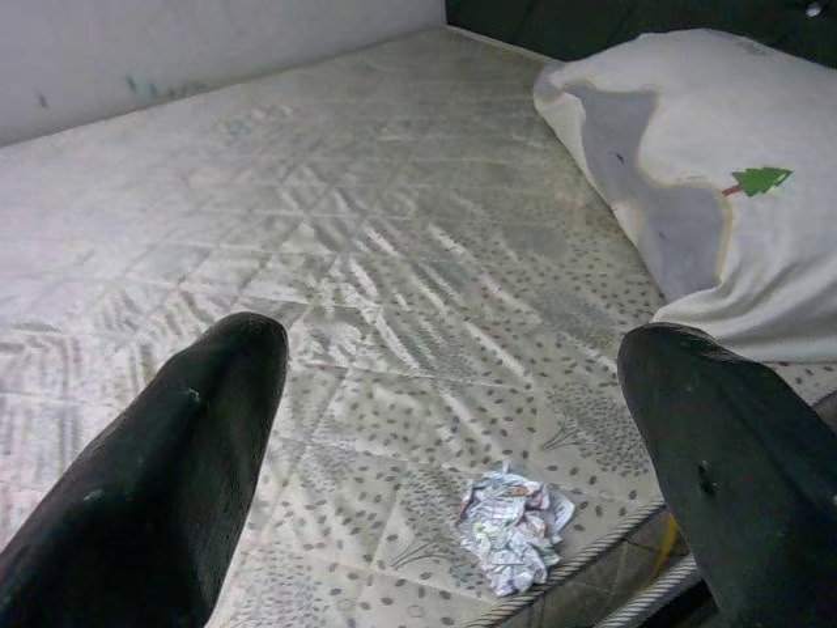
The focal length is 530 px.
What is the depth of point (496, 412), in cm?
49.3
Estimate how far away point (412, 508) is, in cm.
43.3
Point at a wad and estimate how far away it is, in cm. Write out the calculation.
Location: (513, 527)
Endpoints: (493, 587), (526, 478)
Apparent size = √((526 − 493)² + (587 − 478)²) = 114 px
Physical size ≈ 8.1 cm
Distance from the camera = focal length × physical size / apparent size = 530 × 8.1 / 114 = 37.7 cm
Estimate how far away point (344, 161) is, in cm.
91.8
